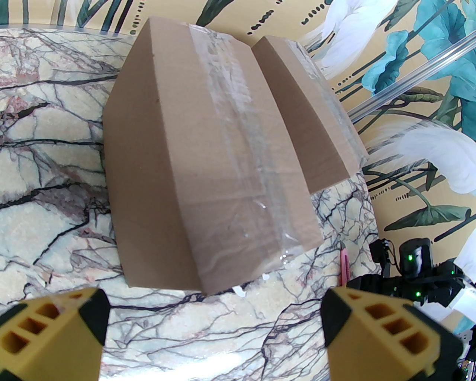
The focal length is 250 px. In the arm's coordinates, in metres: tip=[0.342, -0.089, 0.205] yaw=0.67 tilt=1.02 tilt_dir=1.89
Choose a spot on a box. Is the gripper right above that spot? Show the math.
Box: at (212, 207)
Where the gripper would land: (117, 291)
Offset right in the picture: about 0.024 m
Offset up in the picture: about 0.053 m
Picture right, in the arm's axes = (cos(yaw), sin(yaw)) = (cos(0.67), sin(0.67)) = (0.784, 0.621)
Picture up, in the arm's axes = (-sin(yaw), cos(yaw)) = (-0.621, 0.784)
Move = offset right * picture right + offset up * picture up = 0.024 * (0.784, 0.621) + 0.053 * (-0.621, 0.784) = (-0.014, 0.056) m
New position = tip + move = (0.342, -0.089) + (-0.014, 0.056) = (0.328, -0.033) m
Length of the move = sqrt((-0.014)^2 + 0.056^2) = 0.058 m
Lined up (within 0.02 m)? 0.058 >= 0.02, so no
